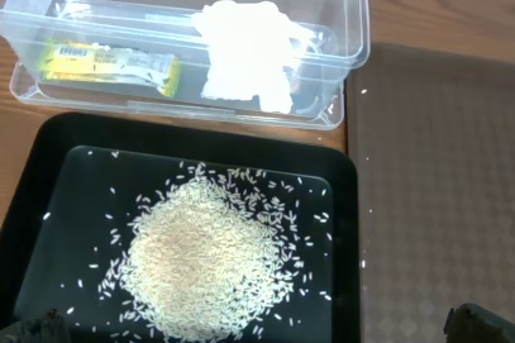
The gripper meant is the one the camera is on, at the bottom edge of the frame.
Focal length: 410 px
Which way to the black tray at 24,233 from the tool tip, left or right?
From the hand's current position, the black tray at 24,233 is to the left.
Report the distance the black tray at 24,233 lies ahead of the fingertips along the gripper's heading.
The black tray at 24,233 lies ahead of the gripper tips, along the gripper axis, by 0.203 m.
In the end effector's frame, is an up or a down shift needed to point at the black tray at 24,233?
For pointing at the black tray at 24,233, the required vertical shift in the gripper's own frame is down.
